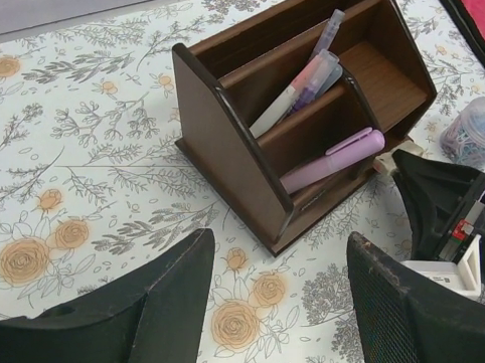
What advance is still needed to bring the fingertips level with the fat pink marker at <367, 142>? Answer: 14.3cm.
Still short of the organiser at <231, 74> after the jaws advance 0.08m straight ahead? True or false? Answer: True.
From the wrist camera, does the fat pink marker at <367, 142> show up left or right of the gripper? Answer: Right.
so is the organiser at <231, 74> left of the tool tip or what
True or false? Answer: True.
